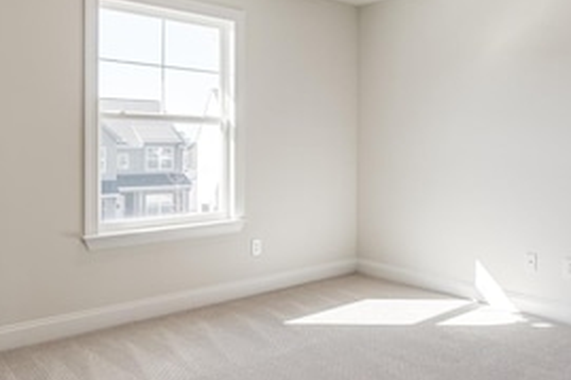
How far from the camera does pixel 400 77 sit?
4557 mm

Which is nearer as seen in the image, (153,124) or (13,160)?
(13,160)

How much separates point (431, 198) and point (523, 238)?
81cm

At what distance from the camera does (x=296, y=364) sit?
9.85 feet

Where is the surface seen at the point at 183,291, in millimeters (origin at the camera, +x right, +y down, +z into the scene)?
(-702, 698, 3914)

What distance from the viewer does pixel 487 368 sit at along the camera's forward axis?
2.92m

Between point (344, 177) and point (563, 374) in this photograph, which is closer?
point (563, 374)

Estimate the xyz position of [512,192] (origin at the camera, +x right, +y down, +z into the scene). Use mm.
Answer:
(1613, 5, 3839)

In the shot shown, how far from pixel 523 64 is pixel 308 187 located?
1919 millimetres

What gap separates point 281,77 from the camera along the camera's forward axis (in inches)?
172

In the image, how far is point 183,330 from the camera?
3.53 meters

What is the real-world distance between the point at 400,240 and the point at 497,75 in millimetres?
1591

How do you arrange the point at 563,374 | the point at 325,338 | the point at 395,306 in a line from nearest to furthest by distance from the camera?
the point at 563,374 → the point at 325,338 → the point at 395,306

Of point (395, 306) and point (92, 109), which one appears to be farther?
point (395, 306)

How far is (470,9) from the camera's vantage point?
4.00 metres

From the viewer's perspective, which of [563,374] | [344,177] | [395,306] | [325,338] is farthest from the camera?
[344,177]

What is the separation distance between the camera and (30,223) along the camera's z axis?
3.23 metres

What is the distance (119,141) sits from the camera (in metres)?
3.63

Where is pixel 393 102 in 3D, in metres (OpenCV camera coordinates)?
(0.93, -0.76, 4.63)

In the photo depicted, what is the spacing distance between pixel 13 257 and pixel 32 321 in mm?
391

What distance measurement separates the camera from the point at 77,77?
131 inches

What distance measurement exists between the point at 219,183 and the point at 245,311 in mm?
949

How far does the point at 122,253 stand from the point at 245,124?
1299mm
